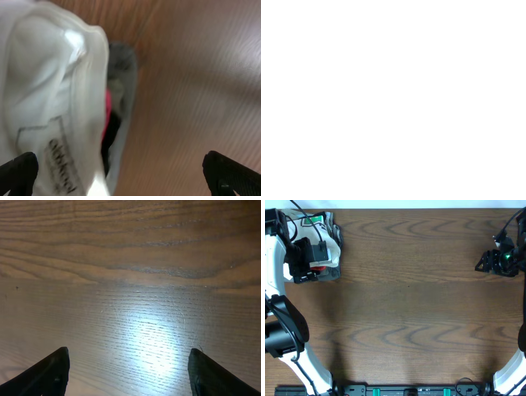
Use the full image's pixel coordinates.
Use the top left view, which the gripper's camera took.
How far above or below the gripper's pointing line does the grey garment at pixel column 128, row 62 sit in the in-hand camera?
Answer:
up by 0.023 m
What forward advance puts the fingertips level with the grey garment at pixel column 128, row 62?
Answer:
roughly 0.115 m
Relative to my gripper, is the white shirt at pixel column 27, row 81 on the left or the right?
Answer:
left
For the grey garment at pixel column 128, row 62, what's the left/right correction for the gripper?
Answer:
right by 0.008 m
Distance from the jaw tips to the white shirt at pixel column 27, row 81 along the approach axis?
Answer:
roughly 0.054 m
